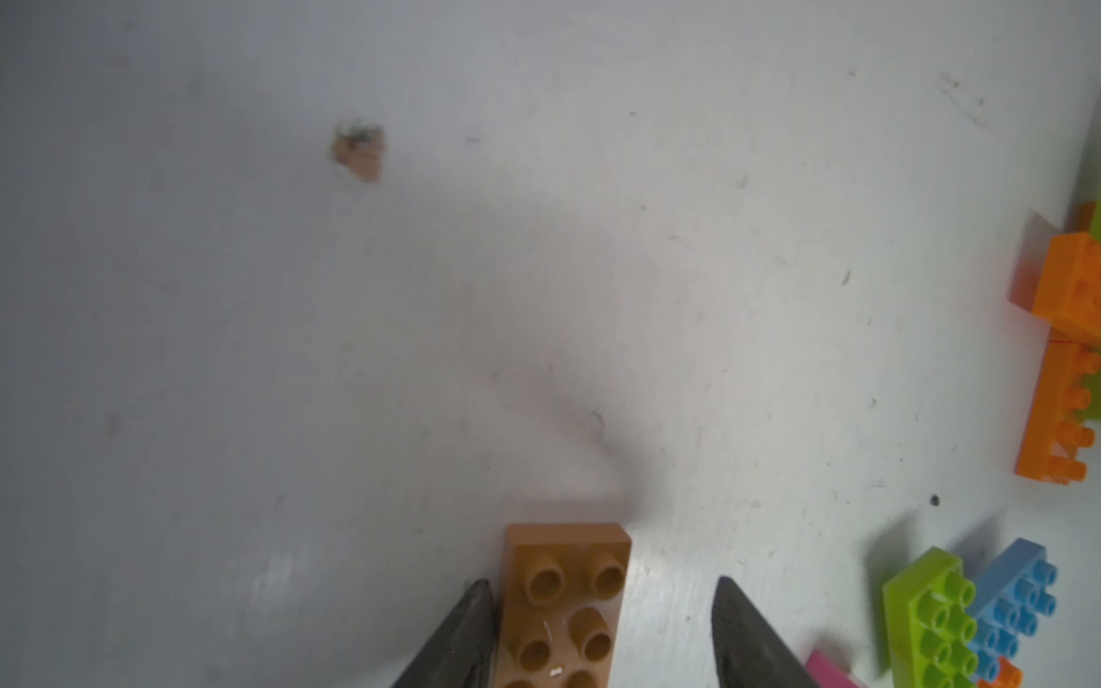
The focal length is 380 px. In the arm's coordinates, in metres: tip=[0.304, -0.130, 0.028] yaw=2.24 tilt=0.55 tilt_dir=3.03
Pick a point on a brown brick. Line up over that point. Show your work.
Brown brick: pixel (566, 601)
Going straight down, the gripper lands at: (579, 583)
Error right in the picture: about -0.005 m
Error up in the picture: about -0.001 m
Picture right, in the arm's axes = (cos(yaw), sin(yaw)) = (cos(2.24), sin(2.24)) = (-0.620, 0.784)
Picture up, in the arm's axes = (-sin(yaw), cos(yaw)) = (-0.784, -0.620)
Move = error right * picture right + error up * picture up = -0.005 * (-0.620, 0.784) + (-0.001) * (-0.784, -0.620) = (0.004, -0.003) m
Target = tip + move = (0.304, -0.130) + (0.004, -0.003) = (0.308, -0.133) m
Distance to move = sqrt(0.004^2 + (-0.003)^2) = 0.005 m
Lined up already (within 0.02 m)? 0.005 < 0.02, so yes
